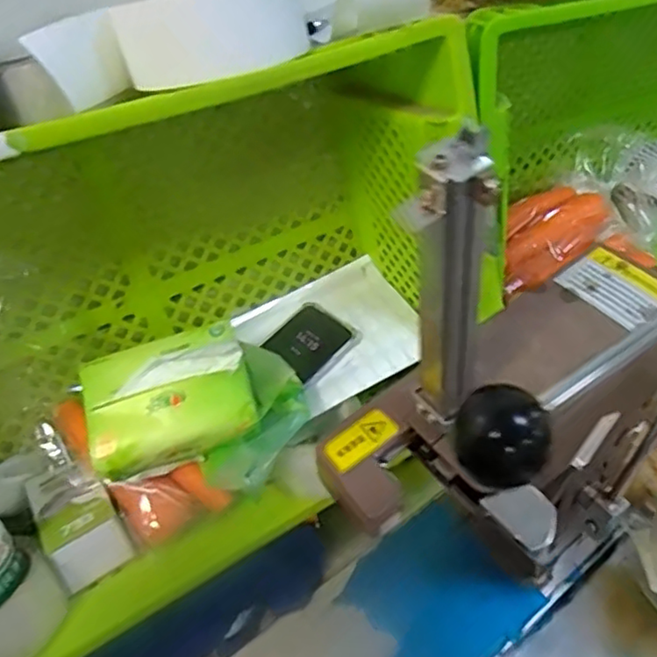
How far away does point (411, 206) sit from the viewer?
0.260 metres

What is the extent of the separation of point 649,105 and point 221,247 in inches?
25.29

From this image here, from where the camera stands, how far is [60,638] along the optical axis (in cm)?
53.2

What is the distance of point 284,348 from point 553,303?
319 millimetres

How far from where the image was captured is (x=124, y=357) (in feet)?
1.804

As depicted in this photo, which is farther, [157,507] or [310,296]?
[310,296]

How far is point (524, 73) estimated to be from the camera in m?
0.708

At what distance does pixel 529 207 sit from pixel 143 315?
47.6 centimetres

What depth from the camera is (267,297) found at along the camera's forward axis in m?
0.692

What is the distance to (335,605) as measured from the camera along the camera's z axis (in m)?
0.587

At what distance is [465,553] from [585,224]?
0.422 metres

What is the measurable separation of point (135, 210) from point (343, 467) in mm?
362

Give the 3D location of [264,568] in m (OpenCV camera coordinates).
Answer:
(-0.056, 0.216, 0.609)

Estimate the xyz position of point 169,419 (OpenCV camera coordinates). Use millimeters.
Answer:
(-127, 72, 537)

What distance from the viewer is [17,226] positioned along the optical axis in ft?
1.860

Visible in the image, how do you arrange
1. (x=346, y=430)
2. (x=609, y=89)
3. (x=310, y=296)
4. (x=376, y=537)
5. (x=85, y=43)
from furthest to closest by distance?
(x=609, y=89) → (x=310, y=296) → (x=376, y=537) → (x=85, y=43) → (x=346, y=430)

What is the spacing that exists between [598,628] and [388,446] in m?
0.353

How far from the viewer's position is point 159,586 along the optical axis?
0.556 m

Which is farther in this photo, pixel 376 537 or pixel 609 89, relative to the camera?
pixel 609 89

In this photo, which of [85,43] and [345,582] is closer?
[85,43]

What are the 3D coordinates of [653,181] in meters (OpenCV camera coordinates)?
(0.407, -0.184, 0.738)

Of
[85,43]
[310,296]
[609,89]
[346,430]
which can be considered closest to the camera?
[346,430]

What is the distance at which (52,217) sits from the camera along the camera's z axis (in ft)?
1.902
